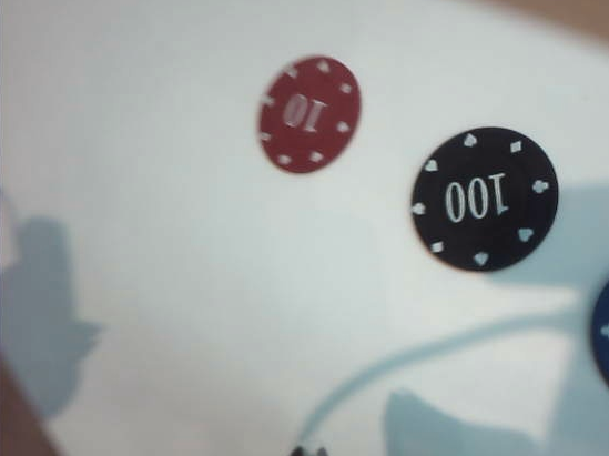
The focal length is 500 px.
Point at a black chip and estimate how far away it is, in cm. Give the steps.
Location: (484, 200)
Edges: (413, 199), (556, 199)
Size in pixels = 556 - 413 = 143 px
Actual size ~ 3.8 cm
Distance from the camera = focal length * actual size / size in pixels = 500 * 3.8 / 143 = 13.3 cm
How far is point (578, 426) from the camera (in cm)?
11.6
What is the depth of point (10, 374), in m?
0.217
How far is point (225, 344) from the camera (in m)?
0.166
